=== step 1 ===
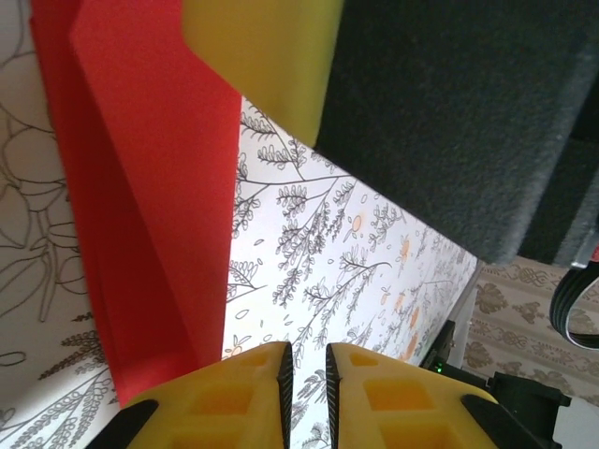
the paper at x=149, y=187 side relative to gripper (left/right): left
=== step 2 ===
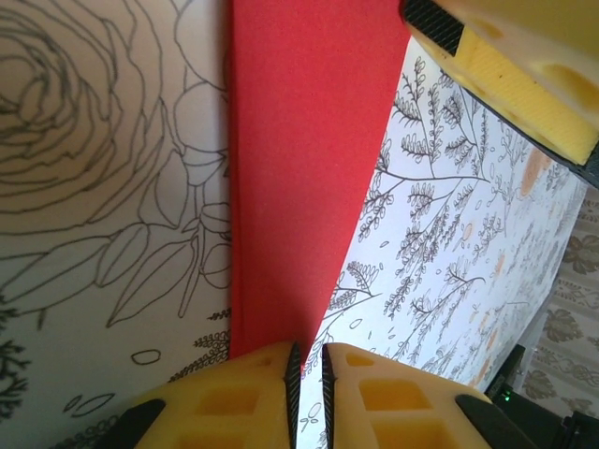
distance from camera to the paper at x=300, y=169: 3.0 inches
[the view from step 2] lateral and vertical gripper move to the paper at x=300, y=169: left 0.1 inches, then up 1.9 inches
